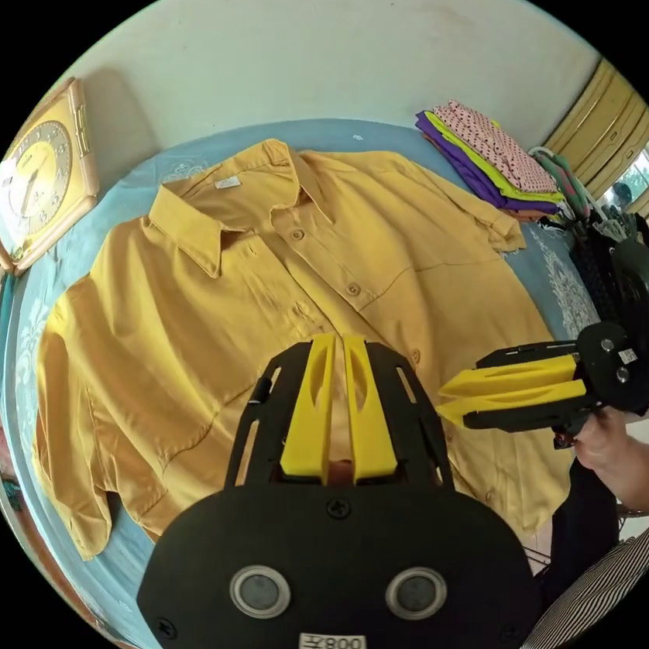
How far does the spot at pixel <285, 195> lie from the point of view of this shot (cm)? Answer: approx. 27.6cm
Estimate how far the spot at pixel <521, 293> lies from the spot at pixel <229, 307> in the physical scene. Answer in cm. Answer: approx. 43.1cm
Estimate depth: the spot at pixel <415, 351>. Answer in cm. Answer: approx. 21.5cm
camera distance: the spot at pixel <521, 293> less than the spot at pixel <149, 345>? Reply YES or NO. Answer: NO
